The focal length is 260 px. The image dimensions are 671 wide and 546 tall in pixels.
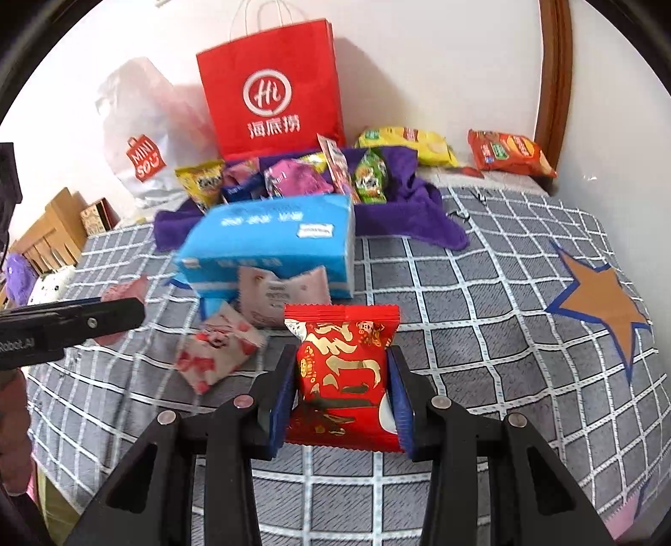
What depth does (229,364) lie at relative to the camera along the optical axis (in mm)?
178

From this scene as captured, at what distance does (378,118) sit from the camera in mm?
464

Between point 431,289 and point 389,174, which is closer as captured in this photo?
point 431,289

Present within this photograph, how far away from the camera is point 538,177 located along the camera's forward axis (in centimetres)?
41.6

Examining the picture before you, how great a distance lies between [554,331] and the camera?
163 mm

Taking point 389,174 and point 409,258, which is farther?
point 389,174

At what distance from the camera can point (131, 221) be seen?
1.386 ft

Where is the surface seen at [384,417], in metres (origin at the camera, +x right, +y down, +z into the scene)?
(0.018, 0.054, 0.086)

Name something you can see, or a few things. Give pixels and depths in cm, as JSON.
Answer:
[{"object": "red snack packet", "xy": [343, 375], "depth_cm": 9.5}, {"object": "pale pink packet", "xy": [280, 294], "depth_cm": 18.9}, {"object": "red-and-white packet", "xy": [218, 350], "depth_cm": 17.5}, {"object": "orange packet", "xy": [509, 154], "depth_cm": 39.1}, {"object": "yellow chip bag", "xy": [409, 143], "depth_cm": 41.0}]

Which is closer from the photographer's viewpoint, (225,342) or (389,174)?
(225,342)

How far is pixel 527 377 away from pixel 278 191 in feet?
1.028

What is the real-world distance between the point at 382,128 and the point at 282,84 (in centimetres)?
20.6

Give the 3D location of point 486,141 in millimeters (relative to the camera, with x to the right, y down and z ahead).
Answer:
(296, -265, 408)

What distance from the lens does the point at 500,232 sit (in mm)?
263

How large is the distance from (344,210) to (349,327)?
0.427ft

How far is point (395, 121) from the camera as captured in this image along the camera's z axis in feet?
1.527

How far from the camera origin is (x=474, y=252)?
0.783ft

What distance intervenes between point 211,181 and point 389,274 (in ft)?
0.859
